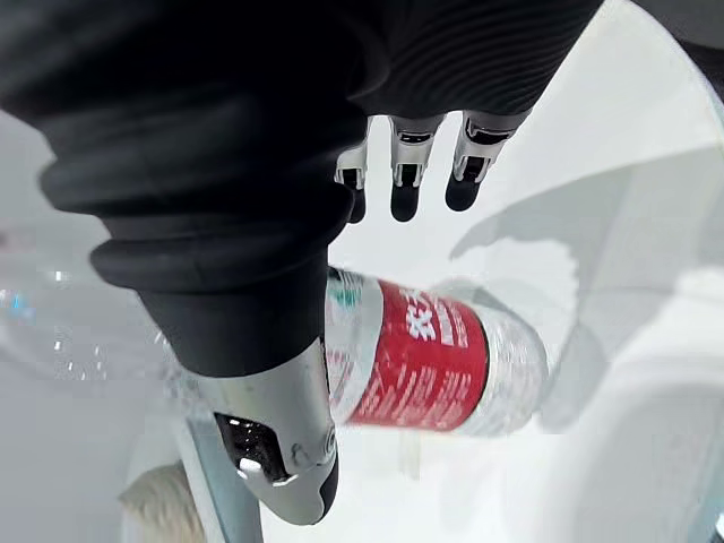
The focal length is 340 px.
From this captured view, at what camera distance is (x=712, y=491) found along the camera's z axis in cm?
8.0

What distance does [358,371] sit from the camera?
11.8 centimetres

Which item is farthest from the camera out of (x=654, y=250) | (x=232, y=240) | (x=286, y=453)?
(x=654, y=250)

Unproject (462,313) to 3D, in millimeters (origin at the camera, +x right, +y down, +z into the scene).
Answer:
(46, 13, 144)

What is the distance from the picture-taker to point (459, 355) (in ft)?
0.44

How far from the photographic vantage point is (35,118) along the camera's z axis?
4.3 cm

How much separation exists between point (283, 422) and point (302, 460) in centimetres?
1.4

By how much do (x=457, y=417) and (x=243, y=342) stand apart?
0.369 feet

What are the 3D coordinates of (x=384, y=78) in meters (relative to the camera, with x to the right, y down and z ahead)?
(0.006, -0.037, 0.061)

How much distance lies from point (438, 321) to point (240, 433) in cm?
8.8

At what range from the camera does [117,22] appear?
1.43 inches

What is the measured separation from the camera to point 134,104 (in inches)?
1.59

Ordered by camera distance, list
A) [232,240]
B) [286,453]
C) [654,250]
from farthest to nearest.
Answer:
[654,250], [286,453], [232,240]

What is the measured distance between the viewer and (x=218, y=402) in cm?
6.8

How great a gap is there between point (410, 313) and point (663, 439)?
8.2 cm

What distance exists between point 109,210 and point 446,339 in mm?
116

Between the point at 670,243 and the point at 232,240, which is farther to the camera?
the point at 670,243

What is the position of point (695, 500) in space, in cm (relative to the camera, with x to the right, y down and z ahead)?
(8.7, 5.6, 8.3)

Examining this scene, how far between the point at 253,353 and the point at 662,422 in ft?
0.38

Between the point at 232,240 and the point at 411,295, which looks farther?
the point at 411,295

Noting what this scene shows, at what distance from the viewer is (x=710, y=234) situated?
0.309 feet

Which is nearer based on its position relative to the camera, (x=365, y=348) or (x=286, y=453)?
(x=286, y=453)

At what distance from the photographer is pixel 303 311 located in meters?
0.06
